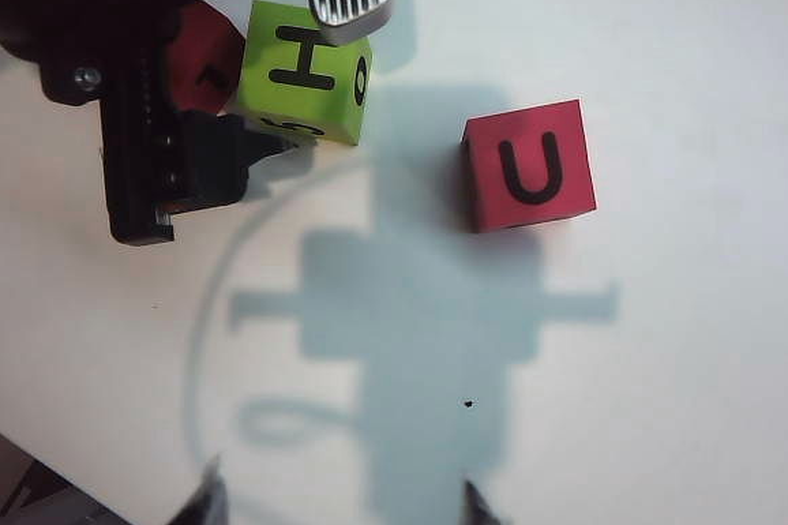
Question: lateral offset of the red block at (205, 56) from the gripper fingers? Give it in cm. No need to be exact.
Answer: 9 to the left

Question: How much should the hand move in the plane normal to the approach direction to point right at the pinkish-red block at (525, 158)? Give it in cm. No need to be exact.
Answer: 6 to the right, then 3 down

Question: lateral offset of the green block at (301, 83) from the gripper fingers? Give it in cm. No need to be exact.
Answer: 4 to the left

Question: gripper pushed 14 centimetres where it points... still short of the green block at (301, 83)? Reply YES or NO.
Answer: YES.

